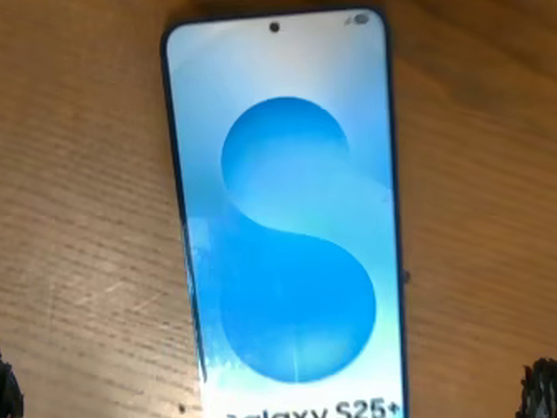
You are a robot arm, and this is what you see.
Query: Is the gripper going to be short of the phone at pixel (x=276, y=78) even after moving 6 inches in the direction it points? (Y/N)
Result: N
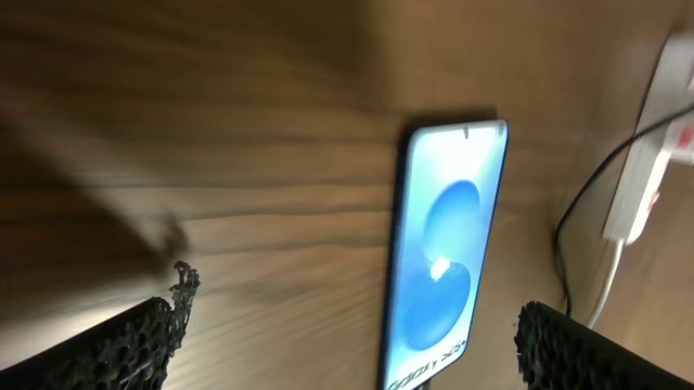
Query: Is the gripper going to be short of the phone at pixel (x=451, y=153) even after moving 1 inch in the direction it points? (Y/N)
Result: Y
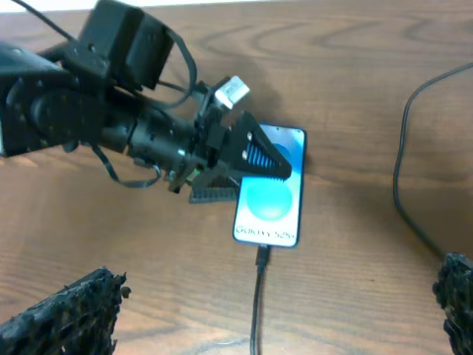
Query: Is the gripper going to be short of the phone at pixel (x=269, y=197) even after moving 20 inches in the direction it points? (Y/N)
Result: N
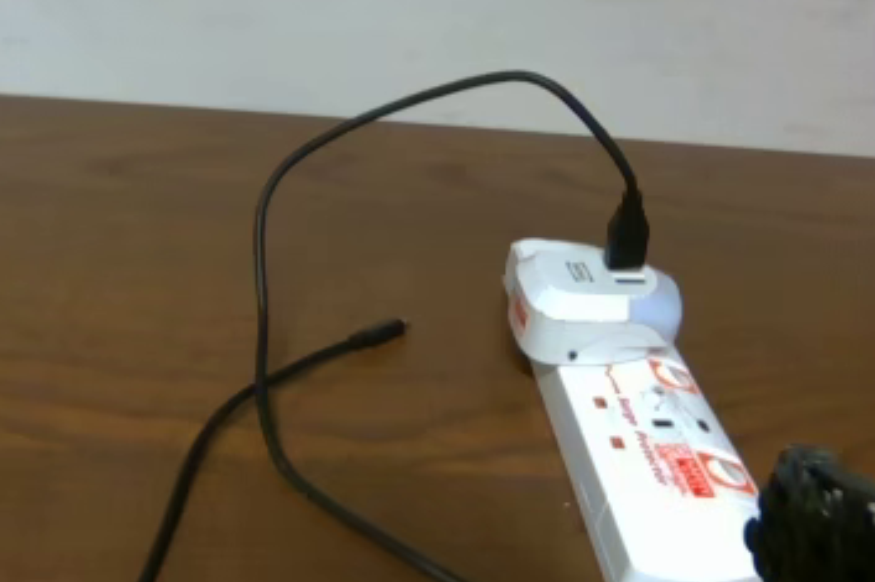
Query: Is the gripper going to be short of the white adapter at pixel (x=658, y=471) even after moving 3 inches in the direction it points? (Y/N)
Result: Y
